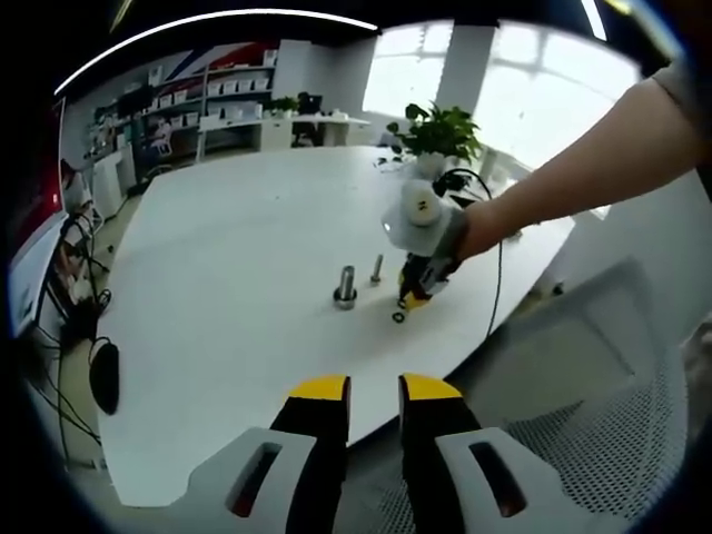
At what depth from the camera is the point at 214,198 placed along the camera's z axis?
0.548 metres

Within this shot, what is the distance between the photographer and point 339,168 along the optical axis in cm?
86.8

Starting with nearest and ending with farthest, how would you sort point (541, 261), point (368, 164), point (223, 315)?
point (223, 315)
point (541, 261)
point (368, 164)

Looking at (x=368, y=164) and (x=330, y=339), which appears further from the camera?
(x=368, y=164)

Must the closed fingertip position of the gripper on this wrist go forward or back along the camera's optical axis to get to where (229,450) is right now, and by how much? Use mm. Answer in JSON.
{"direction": "back", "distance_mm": 80}

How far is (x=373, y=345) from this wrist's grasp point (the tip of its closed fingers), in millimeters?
192

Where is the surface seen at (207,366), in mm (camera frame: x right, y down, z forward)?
(-210, 121, 229)

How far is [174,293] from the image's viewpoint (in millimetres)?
294

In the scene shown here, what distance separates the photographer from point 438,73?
228.9 centimetres

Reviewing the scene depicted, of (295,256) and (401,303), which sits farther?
(295,256)

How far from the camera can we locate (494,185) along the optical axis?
4.081ft

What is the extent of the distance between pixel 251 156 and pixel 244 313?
36.05 inches

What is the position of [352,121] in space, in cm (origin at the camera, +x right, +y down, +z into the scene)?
(-28.0, -206.3, 278.1)

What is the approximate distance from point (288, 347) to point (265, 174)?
684 millimetres

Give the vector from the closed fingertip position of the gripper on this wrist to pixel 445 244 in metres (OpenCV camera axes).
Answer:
(0.082, -0.080, 0.124)

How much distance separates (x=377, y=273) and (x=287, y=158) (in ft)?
2.659

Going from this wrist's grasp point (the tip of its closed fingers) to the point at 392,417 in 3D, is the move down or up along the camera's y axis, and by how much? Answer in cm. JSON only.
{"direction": "down", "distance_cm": 11.9}

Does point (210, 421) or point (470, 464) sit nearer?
point (470, 464)

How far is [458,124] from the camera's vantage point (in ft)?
2.670

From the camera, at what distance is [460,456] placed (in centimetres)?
4.8

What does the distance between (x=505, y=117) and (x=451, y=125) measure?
1928mm

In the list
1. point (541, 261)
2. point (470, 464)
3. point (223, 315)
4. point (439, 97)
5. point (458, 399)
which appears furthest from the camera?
point (439, 97)

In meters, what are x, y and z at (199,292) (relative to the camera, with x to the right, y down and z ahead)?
(-0.283, 0.034, 0.311)

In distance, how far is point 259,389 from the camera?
0.753ft

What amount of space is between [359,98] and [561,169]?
455.2cm

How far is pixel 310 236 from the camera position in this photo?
477 mm

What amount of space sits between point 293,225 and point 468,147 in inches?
34.32
